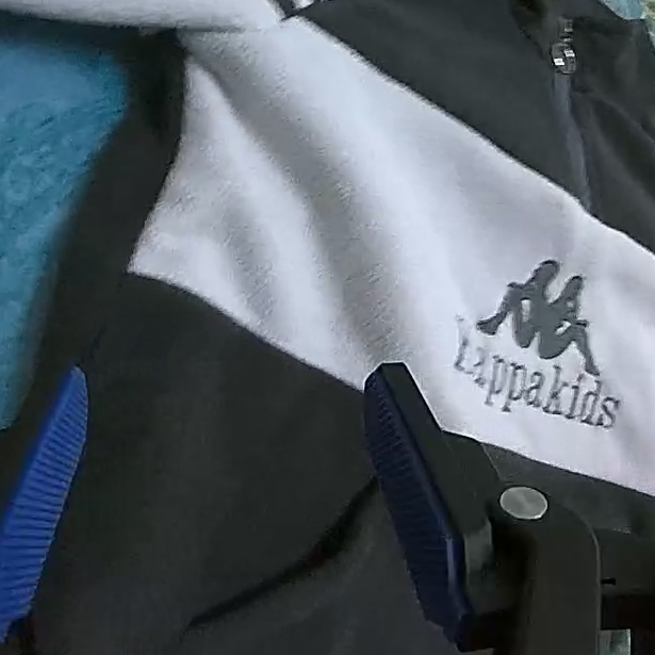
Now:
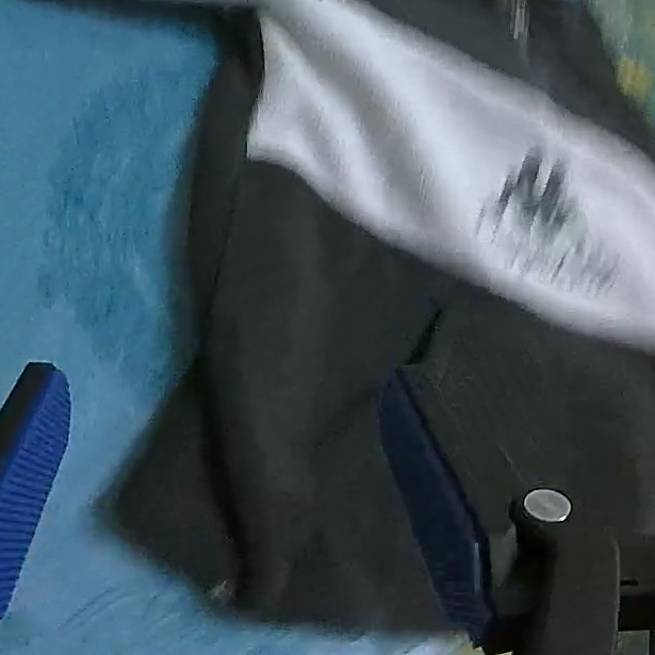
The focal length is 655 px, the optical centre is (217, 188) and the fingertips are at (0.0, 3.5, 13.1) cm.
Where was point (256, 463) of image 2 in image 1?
out of view
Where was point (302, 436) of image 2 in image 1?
[146, 643]
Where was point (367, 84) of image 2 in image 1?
[329, 158]
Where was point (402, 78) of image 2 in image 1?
[381, 147]
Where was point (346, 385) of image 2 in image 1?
[218, 588]
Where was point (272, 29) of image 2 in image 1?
[200, 77]
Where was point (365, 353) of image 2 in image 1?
[259, 543]
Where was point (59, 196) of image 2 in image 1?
out of view
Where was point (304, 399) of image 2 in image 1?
[158, 600]
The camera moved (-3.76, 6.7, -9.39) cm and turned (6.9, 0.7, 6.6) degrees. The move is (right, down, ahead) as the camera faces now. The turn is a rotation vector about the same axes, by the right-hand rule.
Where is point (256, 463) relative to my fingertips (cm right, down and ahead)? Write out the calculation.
Same point in image 1: out of view, so can't triangulate
Depth by eye ≈ 24.0 cm
Right of the camera ≈ 1.5 cm
Down from the camera ≈ 10.8 cm
Offset = (right, down, depth) - fingertips = (1.5, 10.8, 24.0) - (0.0, 3.5, 13.1) = (1.5, 7.3, 10.9) cm
Between the fingers? no
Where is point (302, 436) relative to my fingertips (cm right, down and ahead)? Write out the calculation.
Same point in image 1: (146, 643)
Lens distortion: too large to triangulate
Depth by eye ≈ 25.5 cm
Right of the camera ≈ 3.5 cm
Down from the camera ≈ 10.3 cm
Offset = (right, down, depth) - fingertips = (3.5, 10.3, 25.5) - (0.0, 3.5, 13.1) = (3.5, 6.8, 12.4) cm
Between the fingers? no
